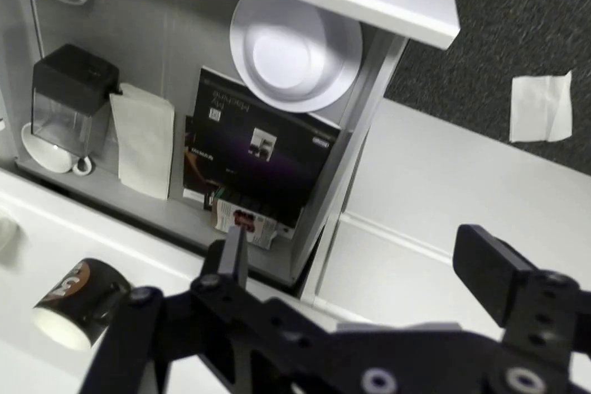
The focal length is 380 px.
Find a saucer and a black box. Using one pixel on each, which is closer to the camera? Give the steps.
Saucer: at (287, 54), depth ~ 42.4 cm
Black box: at (257, 148), depth ~ 56.9 cm
Compare the depths: 42.4 < 56.9
Closer to the camera: saucer
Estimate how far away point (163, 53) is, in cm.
53.4
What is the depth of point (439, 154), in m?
0.931
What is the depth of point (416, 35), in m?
0.299
